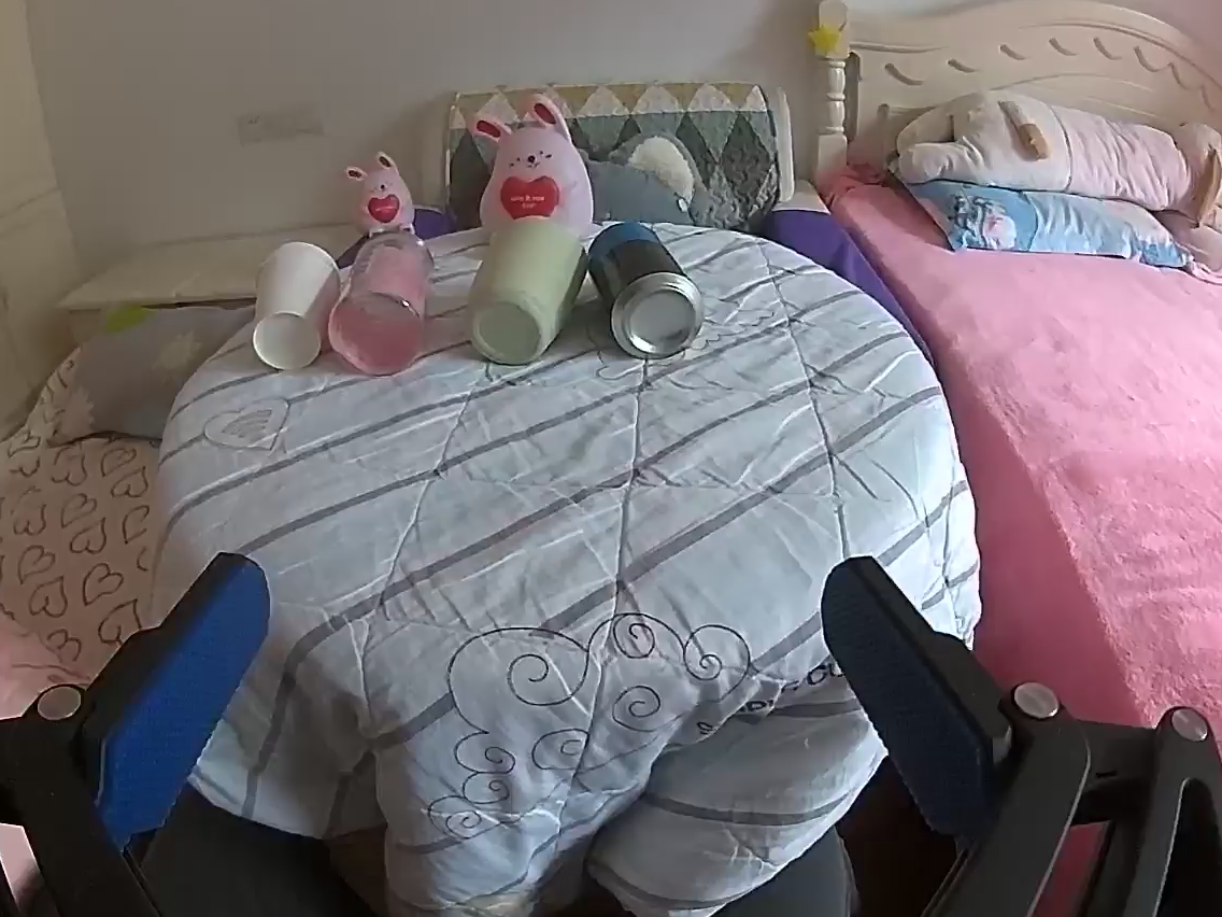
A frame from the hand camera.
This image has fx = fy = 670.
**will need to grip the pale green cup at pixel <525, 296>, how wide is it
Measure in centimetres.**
7.1 centimetres

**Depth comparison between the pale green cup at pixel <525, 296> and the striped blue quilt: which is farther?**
the pale green cup

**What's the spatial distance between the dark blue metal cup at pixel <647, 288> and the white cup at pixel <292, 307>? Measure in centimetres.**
25.7 centimetres

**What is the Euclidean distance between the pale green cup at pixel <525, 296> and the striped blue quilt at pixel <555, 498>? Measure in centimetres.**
15.9 centimetres

